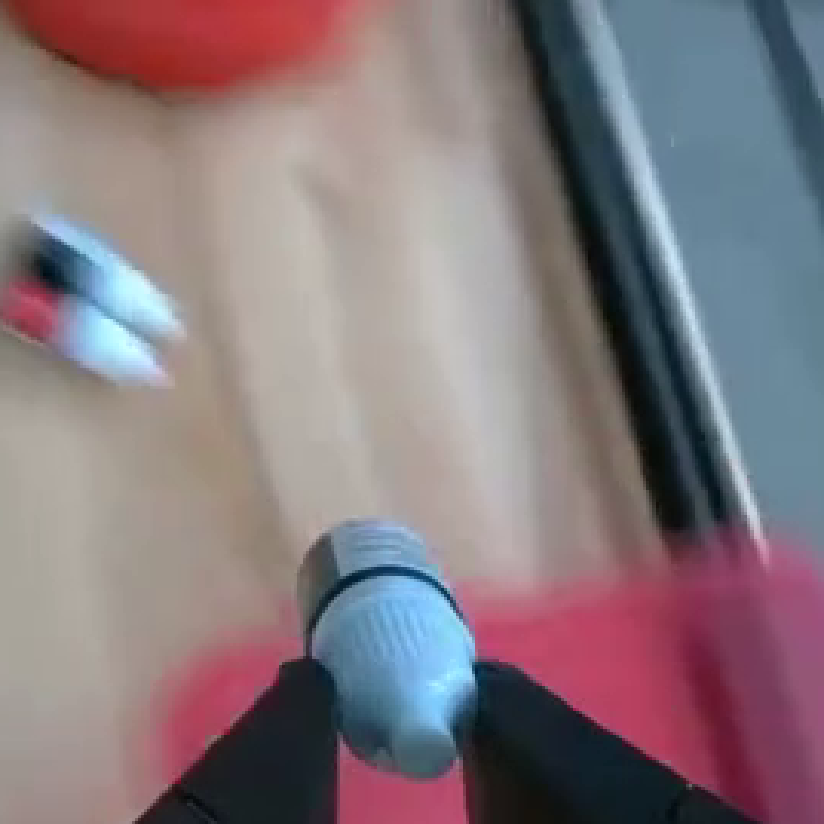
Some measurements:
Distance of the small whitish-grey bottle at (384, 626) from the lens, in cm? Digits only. 10.4
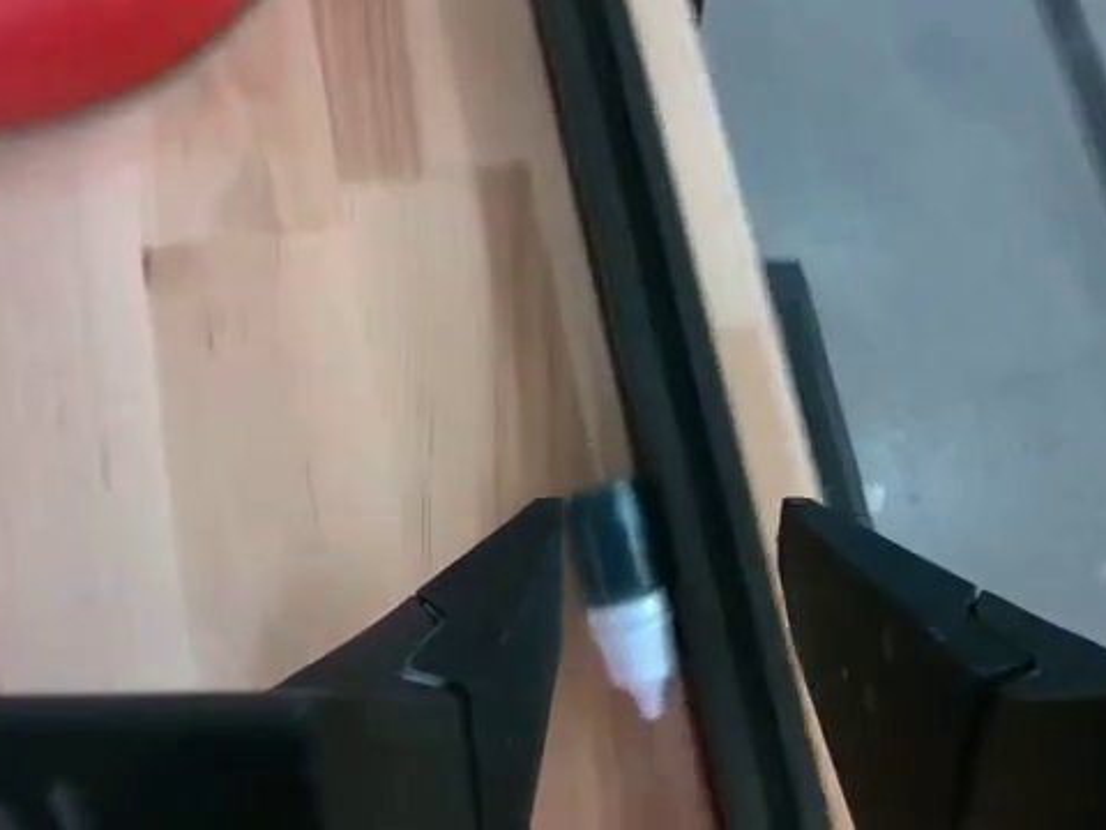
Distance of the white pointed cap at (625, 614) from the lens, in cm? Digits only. 15.0
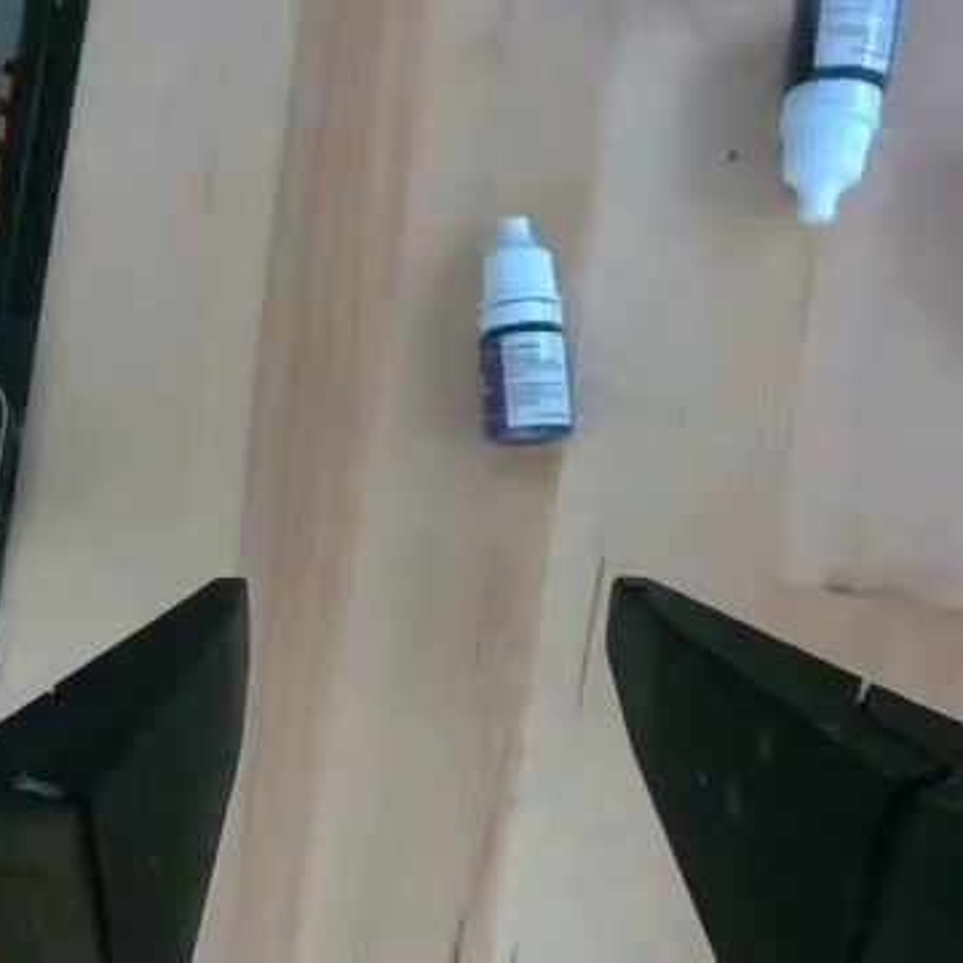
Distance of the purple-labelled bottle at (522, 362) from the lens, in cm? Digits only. 17.9
